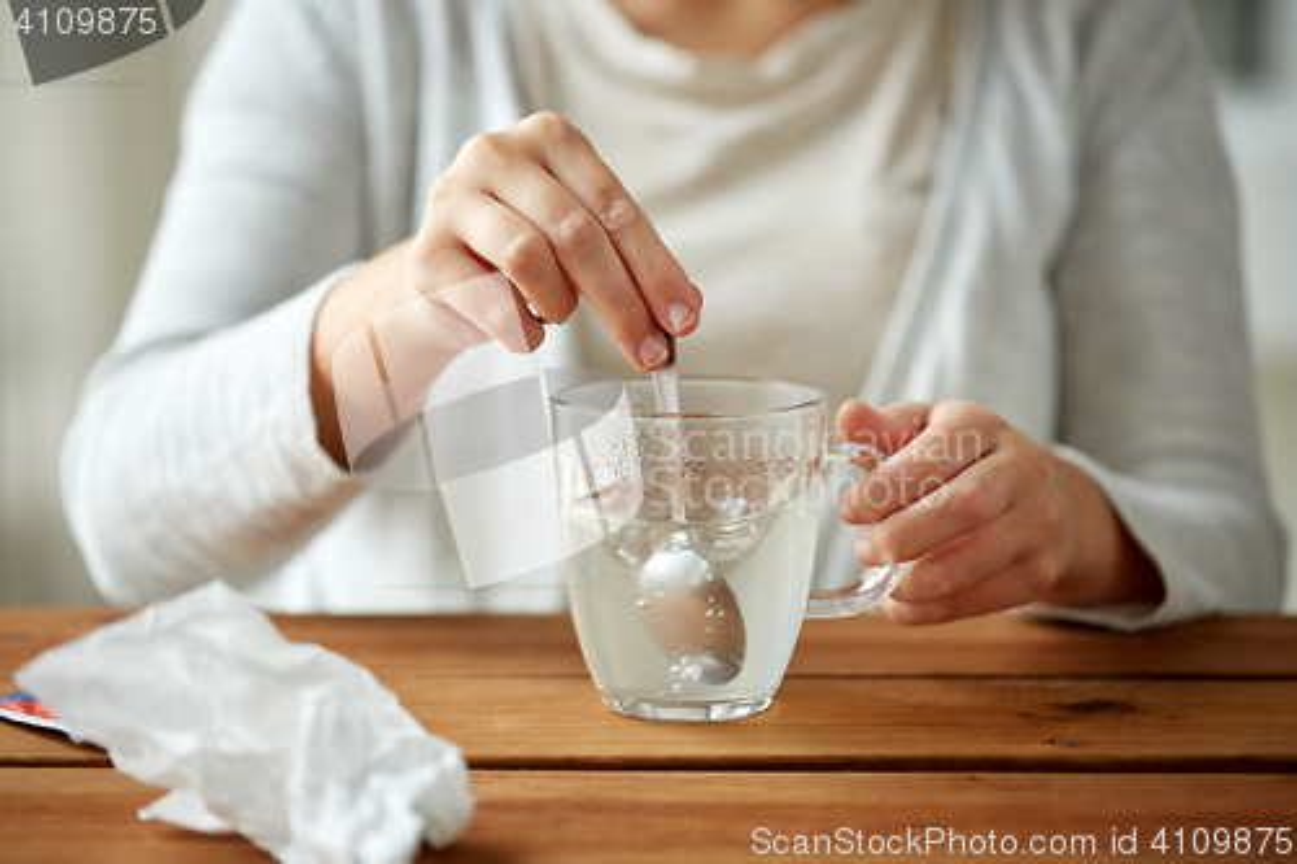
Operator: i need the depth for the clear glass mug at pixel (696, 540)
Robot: Approx. 508 mm.
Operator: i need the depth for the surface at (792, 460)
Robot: Approx. 514 mm.
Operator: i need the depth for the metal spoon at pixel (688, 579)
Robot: Approx. 508 mm.
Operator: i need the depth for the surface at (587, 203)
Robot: Approx. 531 mm.
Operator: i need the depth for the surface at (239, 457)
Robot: Approx. 665 mm.
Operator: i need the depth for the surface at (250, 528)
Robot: Approx. 694 mm.
